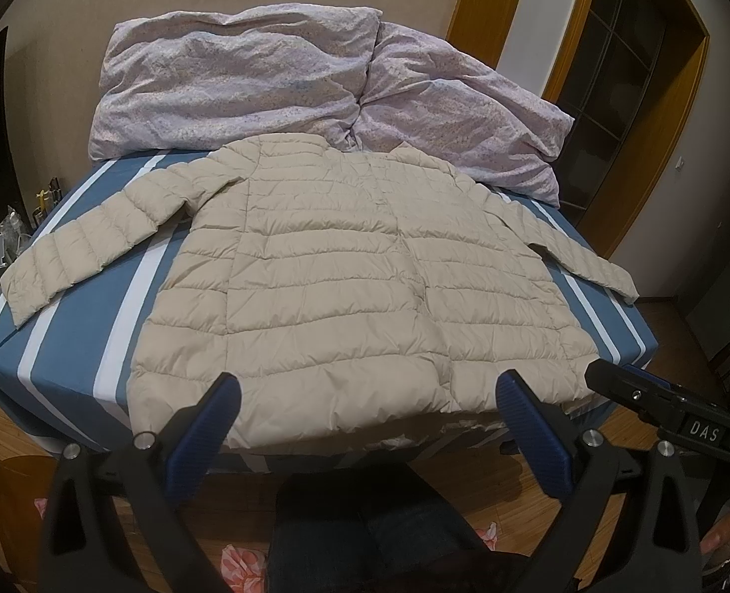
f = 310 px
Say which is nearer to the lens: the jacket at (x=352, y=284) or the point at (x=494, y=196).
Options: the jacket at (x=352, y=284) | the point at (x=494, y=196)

the jacket at (x=352, y=284)

